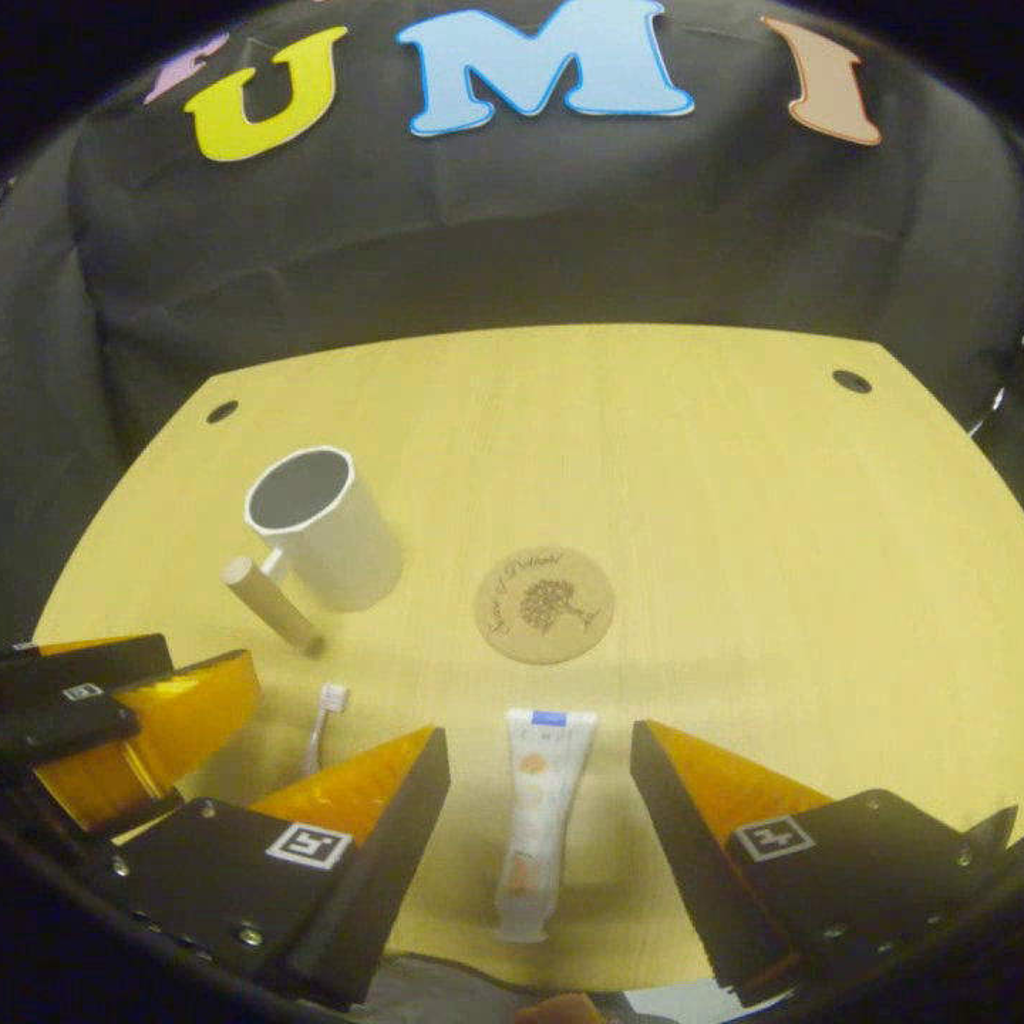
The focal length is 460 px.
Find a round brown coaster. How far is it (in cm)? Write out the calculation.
Position in the image: (546, 592)
Endpoints: (475, 605), (613, 605)
Size in the image = 613 - 475 = 138 px
Actual size ≈ 9.2 cm
Distance = focal length · actual size / size in the image = 460 · 9.2 / 138 = 30.7 cm
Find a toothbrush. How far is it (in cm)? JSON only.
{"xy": [332, 699], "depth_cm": 24.5}
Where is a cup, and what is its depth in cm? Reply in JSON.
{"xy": [344, 549], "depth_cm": 25.8}
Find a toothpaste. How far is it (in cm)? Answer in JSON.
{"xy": [546, 734], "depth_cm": 20.5}
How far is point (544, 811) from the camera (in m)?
0.18
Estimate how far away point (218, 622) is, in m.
0.30
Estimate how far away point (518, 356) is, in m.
0.56
